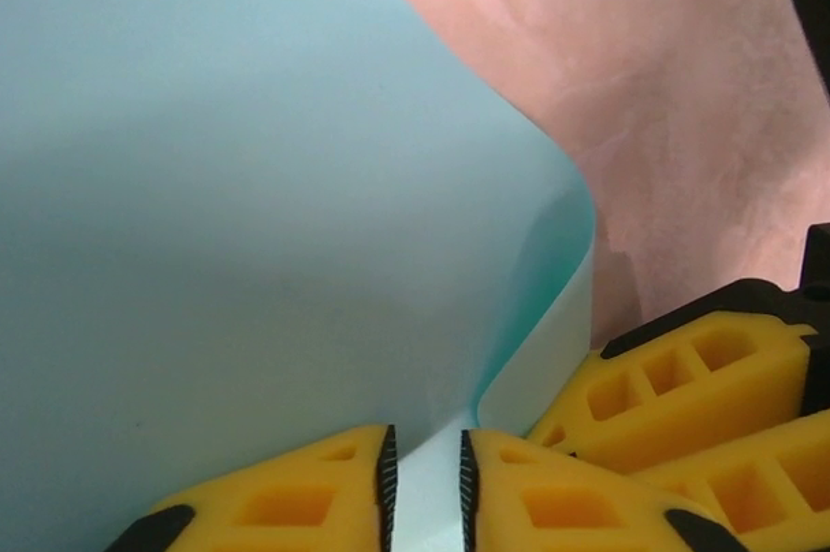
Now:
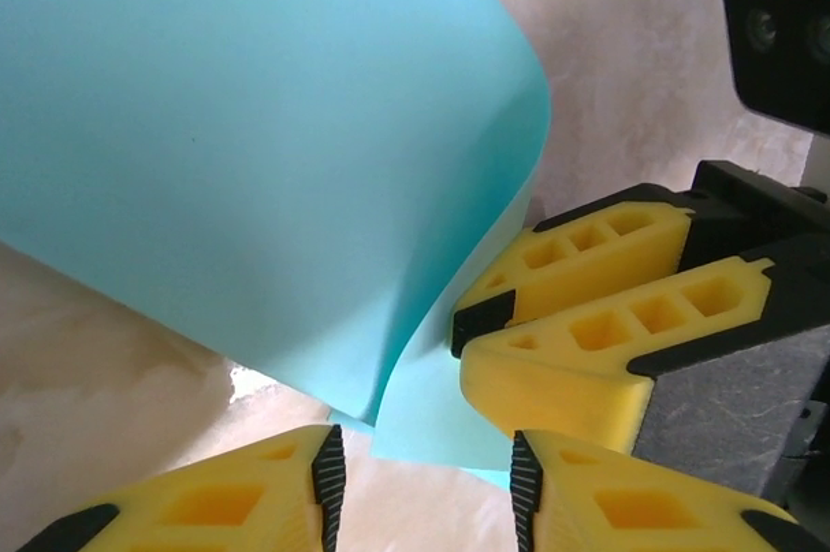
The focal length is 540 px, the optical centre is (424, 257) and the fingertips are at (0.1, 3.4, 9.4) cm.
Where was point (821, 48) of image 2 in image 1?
out of view
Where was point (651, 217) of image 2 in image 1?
[753, 342]
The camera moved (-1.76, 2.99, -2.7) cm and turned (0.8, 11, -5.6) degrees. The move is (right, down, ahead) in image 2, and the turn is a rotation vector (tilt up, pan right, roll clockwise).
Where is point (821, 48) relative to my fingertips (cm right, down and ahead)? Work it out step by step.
Same point in image 1: out of view, so can't triangulate
Estimated depth ~ 10.8 cm
Right of the camera ~ 8.1 cm
Down from the camera ~ -4.2 cm
Offset = (right, down, depth) - fingertips = (8.1, -4.2, 10.8) - (0.1, 3.4, 9.4) = (8.0, -7.6, 1.4) cm
Would the fingertips close on that exact spot? no
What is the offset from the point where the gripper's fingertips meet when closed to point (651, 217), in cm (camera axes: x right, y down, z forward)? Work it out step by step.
Same point in image 1: (753, 342)
Lens distortion: small
Without the rotation = (753, 342) rotated by (-0.8, -11, 5.6) degrees = (616, 366)
Disparity in y = 366 - 217 = 149 px
Pixels from centre = 366 - 257 = 109 px
Depth = (focal length * move down - pixels from centre * move ahead) / disparity = (540 * 2.99 - 109 * (-2.7)) / 149 = (1614.6 - (-294.3)) / 149 = 1908.9 / 149 = 12.8 cm
Right of the camera = (x - centre x) * depth / focal length = (651 - 424) * 12.8 / 540 = 5.4 cm
Down from the camera = (y - centre y) * depth / focal length = (217 - 257) * 12.8 / 540 = -0.9 cm
Offset = (right, down, depth) - fingertips = (5.4, -0.9, 12.8) - (0.1, 3.4, 9.4) = (5.3, -4.3, 3.4) cm
Would the fingertips close on that exact spot? no
